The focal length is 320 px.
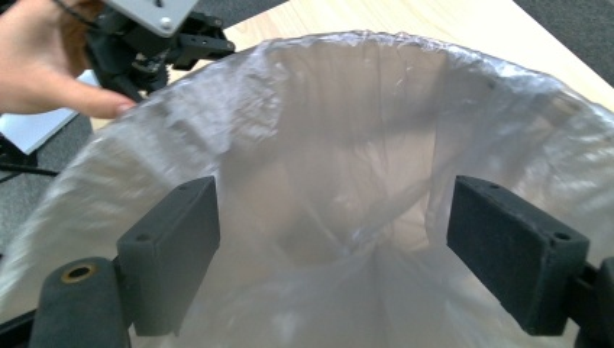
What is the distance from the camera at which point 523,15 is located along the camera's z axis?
0.417 m

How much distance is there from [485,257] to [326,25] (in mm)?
435

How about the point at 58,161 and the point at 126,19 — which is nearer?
the point at 126,19

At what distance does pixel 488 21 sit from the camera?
420 mm

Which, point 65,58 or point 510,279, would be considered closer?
point 510,279

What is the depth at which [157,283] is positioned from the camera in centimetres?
6.3

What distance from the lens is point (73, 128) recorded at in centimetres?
126.7

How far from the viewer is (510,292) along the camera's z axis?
2.82 inches

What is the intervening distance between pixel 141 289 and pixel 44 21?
217 mm

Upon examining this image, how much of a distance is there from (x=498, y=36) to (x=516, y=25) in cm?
3.1

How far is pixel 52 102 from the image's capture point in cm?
20.3

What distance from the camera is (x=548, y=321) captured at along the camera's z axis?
6.5 centimetres

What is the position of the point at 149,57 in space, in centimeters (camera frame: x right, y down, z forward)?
(-10.9, -8.1, 21.8)

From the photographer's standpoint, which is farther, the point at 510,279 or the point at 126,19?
the point at 126,19

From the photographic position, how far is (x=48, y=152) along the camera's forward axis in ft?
4.048

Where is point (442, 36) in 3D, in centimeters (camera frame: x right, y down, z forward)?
(18.2, -18.3, 41.9)

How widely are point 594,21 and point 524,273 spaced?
1666 millimetres
